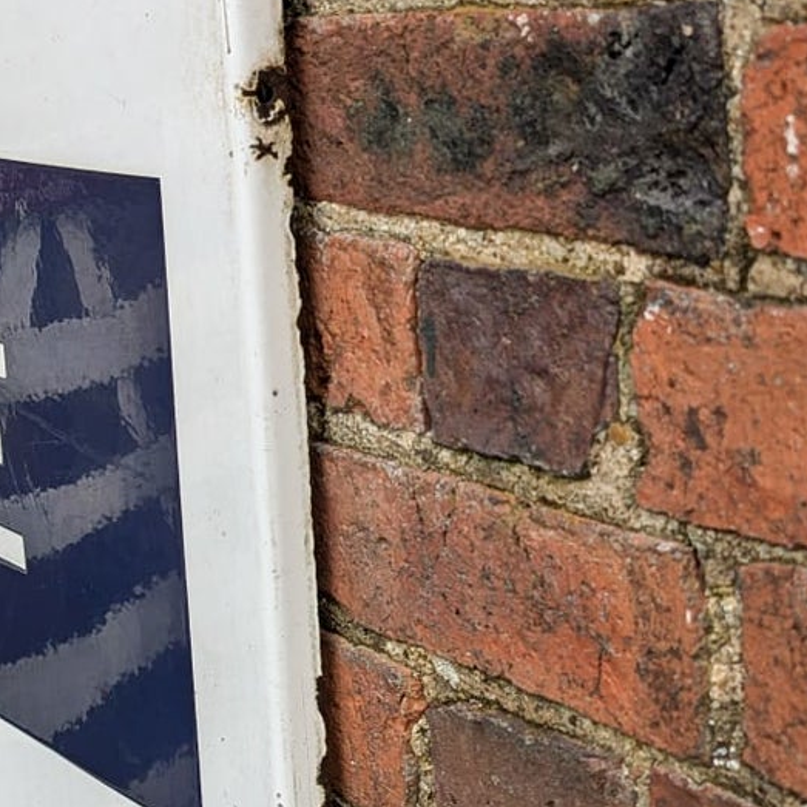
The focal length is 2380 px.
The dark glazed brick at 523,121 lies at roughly 700 mm from the camera.
